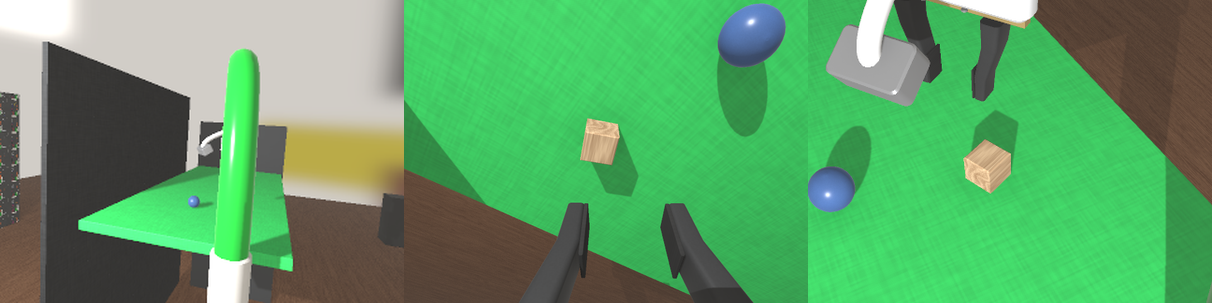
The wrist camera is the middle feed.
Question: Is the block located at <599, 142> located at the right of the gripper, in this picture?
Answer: Nope

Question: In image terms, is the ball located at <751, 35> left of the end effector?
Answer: Nope

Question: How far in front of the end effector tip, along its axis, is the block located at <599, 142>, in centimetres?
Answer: 9.3 centimetres

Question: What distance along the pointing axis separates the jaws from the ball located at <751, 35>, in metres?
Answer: 0.089 metres

